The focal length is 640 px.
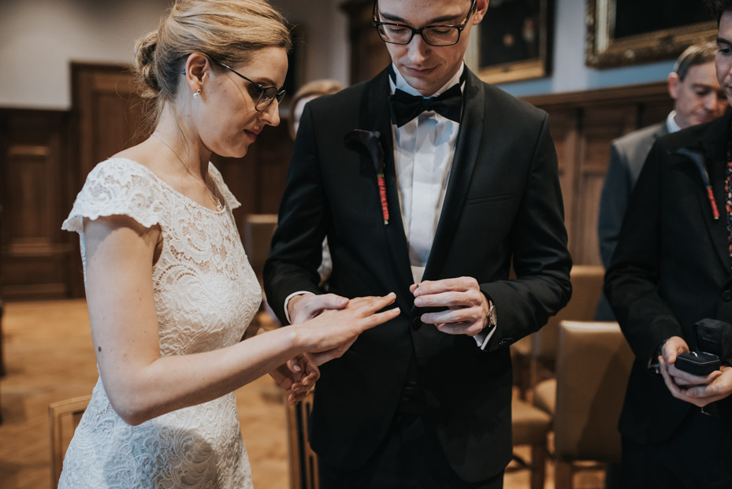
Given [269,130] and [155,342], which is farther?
[269,130]

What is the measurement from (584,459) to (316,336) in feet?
5.31

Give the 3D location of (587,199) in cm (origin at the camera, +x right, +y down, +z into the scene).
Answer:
(171, -35, 497)

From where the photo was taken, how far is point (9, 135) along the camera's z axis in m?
8.01

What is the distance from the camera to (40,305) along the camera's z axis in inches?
319

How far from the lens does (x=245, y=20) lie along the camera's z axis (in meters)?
1.38

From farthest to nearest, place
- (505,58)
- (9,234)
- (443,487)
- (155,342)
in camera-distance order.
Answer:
(9,234), (505,58), (443,487), (155,342)

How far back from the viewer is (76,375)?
548 centimetres

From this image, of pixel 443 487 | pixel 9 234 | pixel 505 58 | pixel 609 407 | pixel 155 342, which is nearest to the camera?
pixel 155 342

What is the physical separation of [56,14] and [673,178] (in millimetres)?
8522

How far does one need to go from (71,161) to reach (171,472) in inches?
312

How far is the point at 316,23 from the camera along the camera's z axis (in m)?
9.23

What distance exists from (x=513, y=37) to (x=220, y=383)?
510 cm

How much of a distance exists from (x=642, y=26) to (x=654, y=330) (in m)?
3.57

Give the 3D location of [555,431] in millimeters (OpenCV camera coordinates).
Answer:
(692, 686, 2358)

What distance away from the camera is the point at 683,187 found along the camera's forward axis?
1.61m

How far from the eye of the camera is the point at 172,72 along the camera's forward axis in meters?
1.40

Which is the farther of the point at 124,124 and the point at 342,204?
the point at 124,124

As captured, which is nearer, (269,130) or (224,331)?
(224,331)

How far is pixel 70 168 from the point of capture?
8.34 m

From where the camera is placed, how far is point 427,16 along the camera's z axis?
131 centimetres

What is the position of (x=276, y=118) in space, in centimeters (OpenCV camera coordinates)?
(-21, -29, 148)

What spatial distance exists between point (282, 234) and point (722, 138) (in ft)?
3.66
